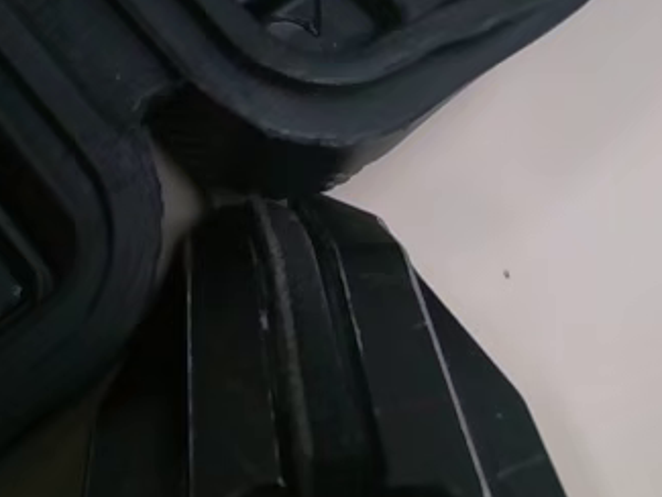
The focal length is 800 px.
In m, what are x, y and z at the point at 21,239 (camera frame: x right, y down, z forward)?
(-0.033, -0.001, 0.082)

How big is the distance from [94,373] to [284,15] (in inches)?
2.00

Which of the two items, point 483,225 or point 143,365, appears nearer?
point 143,365

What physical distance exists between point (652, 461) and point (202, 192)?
0.059 meters

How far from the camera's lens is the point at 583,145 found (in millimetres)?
108

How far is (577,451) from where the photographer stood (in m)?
0.096

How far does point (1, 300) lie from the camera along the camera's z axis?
0.084m

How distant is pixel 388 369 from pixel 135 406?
0.067 feet

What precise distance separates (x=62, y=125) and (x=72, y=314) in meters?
0.017

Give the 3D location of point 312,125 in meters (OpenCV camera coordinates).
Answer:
(-0.002, -0.011, 0.073)

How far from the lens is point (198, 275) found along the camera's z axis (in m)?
0.074

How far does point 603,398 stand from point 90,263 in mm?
63

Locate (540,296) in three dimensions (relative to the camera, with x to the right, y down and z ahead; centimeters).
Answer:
(2.5, 0.5, 10.1)

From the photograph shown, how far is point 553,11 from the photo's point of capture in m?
0.083

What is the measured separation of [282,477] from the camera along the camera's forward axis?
0.058 m

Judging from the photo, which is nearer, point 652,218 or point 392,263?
point 392,263

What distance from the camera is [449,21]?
0.078 m

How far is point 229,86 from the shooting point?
2.81 inches

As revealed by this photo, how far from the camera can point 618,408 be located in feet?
0.325

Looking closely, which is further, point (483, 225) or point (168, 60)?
point (483, 225)
